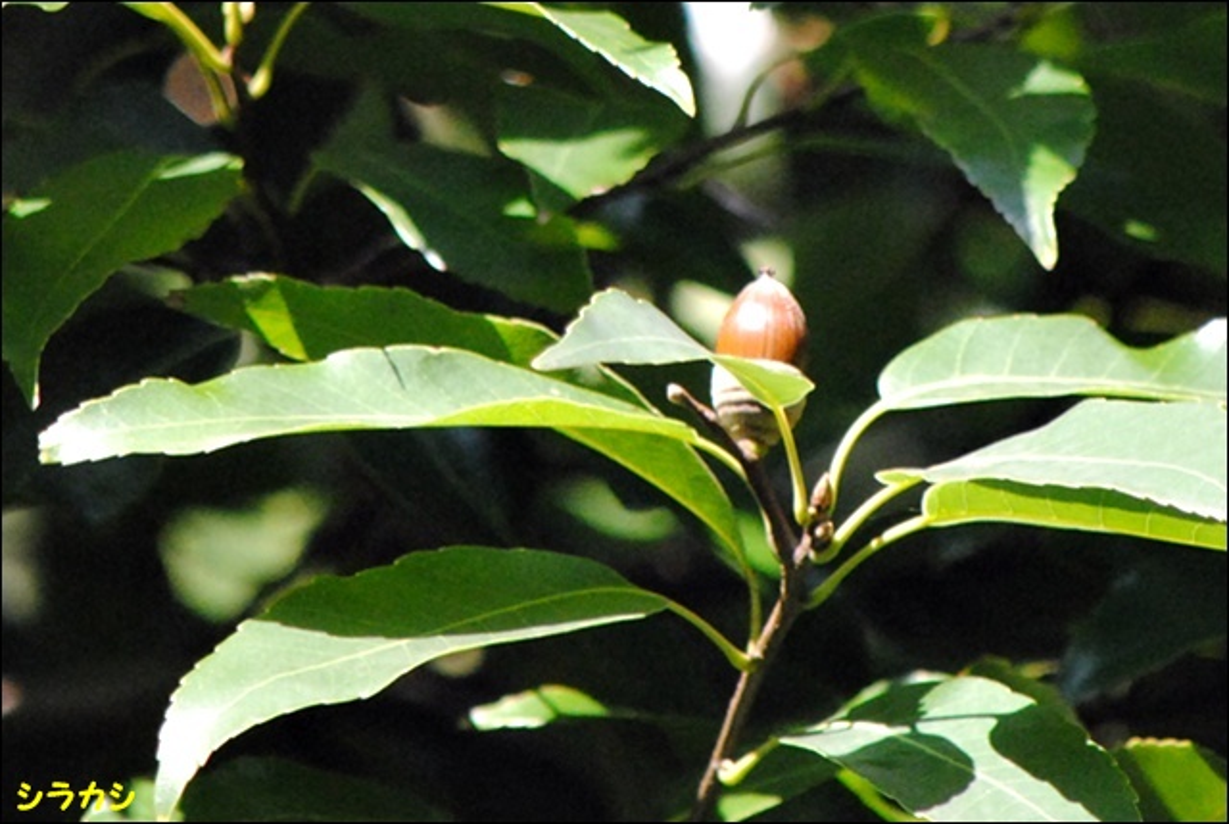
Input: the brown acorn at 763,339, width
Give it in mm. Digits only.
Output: 9
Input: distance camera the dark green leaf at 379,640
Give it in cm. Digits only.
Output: 31.8
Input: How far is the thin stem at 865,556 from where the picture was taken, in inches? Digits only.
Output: 13.1
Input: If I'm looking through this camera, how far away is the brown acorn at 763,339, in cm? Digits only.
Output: 32.0
